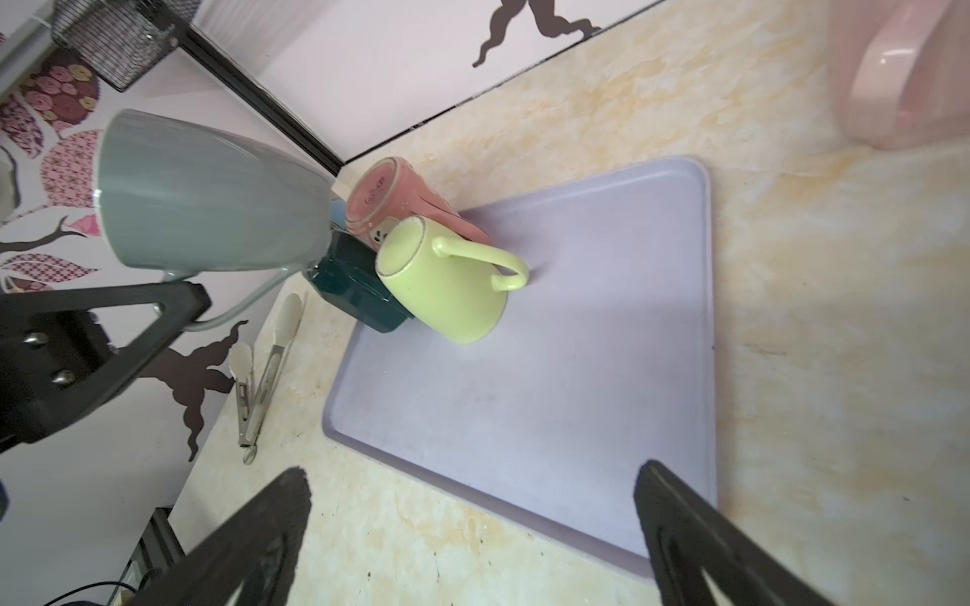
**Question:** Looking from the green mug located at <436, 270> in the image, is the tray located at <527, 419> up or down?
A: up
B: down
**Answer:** B

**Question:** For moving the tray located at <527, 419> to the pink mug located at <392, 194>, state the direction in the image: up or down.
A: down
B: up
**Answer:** B

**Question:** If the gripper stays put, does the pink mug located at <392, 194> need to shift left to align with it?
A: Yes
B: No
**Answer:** B

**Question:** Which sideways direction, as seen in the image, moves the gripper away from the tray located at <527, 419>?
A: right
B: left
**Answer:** B

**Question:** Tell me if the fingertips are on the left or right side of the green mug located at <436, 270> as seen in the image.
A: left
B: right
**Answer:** B

